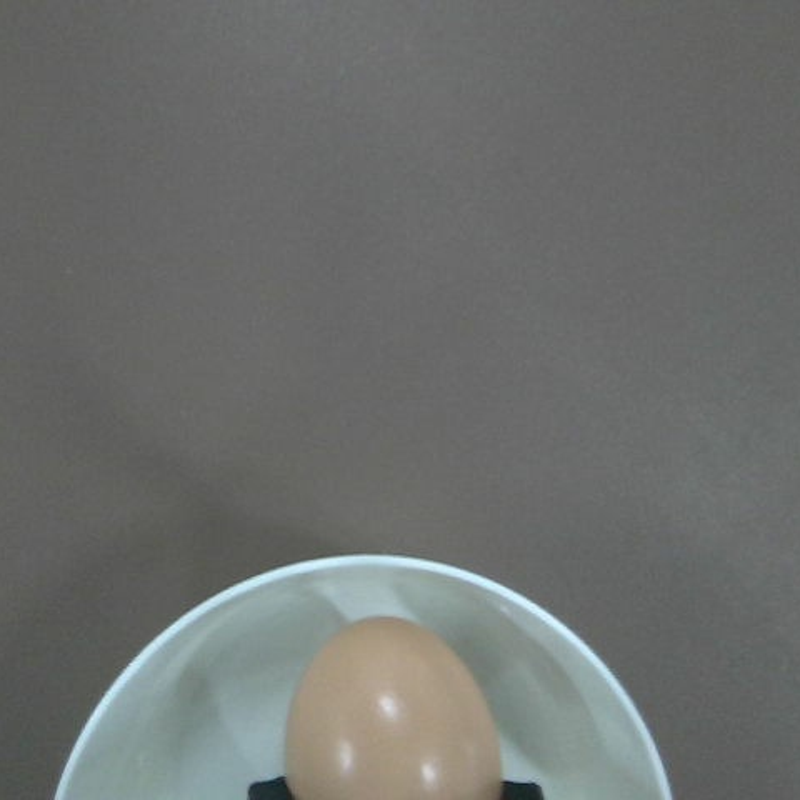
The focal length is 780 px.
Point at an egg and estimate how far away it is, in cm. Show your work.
Position in the image: (390, 717)
Endpoints: (290, 708), (487, 708)
Size in the image = 487 - 290 = 197 px
Actual size ~ 3.9 cm
Depth = focal length * actual size / size in the image = 780 * 3.9 / 197 = 15.4 cm
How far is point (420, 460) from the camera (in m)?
0.19
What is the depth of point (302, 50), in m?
0.19
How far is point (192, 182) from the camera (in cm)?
18.8
